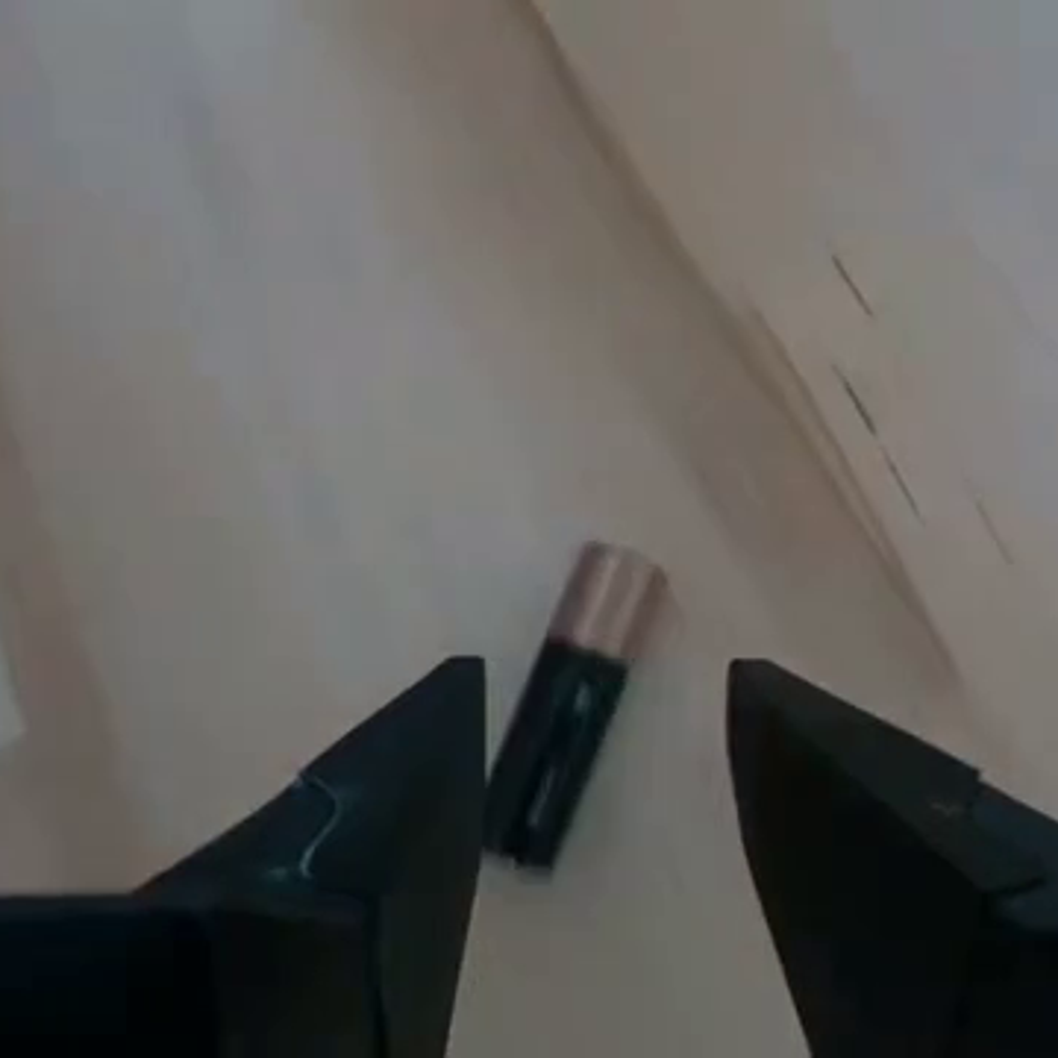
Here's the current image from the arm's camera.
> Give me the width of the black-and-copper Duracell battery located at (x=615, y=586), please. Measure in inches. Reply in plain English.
The black-and-copper Duracell battery located at (x=615, y=586) measures 0.5 in across.
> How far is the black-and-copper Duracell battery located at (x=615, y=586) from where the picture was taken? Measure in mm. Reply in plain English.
The distance from the camera to the black-and-copper Duracell battery located at (x=615, y=586) is 143 mm.
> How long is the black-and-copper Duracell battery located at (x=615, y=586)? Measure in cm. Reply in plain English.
The longest visible dimension of the black-and-copper Duracell battery located at (x=615, y=586) is 4.8 cm.
